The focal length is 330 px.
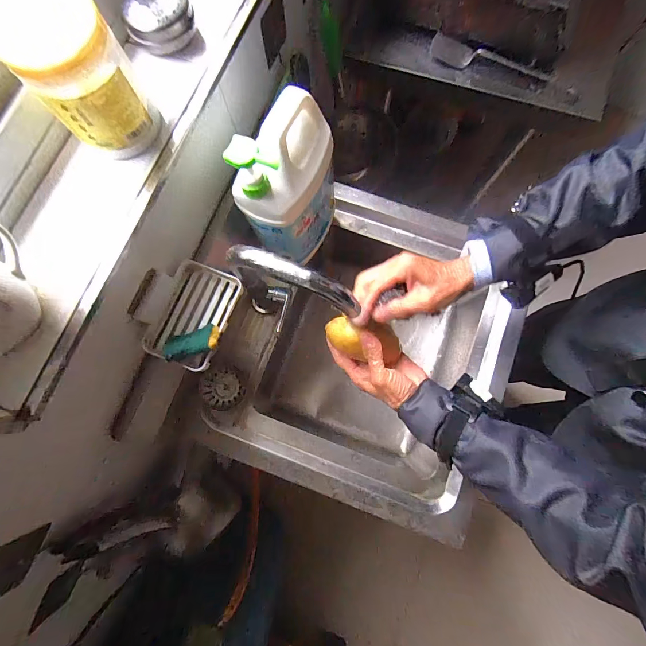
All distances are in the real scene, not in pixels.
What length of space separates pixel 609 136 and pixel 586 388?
163.7 centimetres

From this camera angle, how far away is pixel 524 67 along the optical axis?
629 mm

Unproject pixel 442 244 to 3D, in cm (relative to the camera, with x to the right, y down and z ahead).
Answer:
(21.0, -13.7, 58.6)

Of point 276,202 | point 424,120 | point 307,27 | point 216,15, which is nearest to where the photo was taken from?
point 276,202

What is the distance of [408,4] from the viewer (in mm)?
604

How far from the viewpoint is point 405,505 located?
50.6cm

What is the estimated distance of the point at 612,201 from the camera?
1.170ft

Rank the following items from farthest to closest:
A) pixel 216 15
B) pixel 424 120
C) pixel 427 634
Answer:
1. pixel 427 634
2. pixel 424 120
3. pixel 216 15

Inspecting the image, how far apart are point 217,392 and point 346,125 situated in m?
0.650

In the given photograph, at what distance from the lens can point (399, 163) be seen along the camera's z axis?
0.868 m

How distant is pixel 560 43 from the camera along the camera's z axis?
60.3 centimetres

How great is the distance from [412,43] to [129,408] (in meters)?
0.805

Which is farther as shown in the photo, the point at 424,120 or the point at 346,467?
the point at 424,120

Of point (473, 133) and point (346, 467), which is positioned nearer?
point (346, 467)

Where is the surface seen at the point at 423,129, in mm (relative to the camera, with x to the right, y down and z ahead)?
(232, -449, 775)

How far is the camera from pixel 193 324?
16.74 inches

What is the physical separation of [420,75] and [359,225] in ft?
1.126

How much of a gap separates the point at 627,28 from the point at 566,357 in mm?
1433

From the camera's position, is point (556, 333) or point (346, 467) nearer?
point (346, 467)

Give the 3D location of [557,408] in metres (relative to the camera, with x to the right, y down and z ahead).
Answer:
(0.520, 0.190, 0.742)

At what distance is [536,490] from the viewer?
1.070 feet

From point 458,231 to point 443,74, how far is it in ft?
1.092

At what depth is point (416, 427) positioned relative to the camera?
0.409 meters
